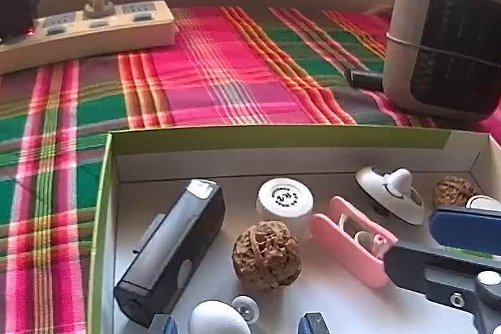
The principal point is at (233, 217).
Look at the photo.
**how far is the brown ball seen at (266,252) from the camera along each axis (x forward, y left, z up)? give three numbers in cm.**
[15.8, -1.2, -1.1]

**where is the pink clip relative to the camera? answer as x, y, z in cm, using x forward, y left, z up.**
[17.5, -5.6, -1.3]

